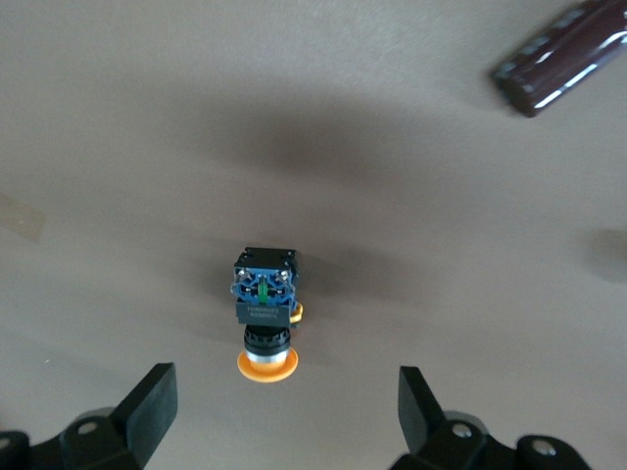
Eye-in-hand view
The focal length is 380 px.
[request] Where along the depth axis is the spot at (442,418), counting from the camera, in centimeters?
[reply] Approximately 11.4 centimeters.
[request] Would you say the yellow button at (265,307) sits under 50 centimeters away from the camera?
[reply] yes
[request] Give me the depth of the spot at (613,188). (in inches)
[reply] It's roughly 8.3 inches from the lens.
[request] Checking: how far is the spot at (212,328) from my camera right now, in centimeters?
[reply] I'd estimate 26.3 centimeters.
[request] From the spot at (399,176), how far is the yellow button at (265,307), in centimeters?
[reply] Close to 10.8 centimeters.
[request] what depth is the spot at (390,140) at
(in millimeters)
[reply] 208 millimeters from the camera.
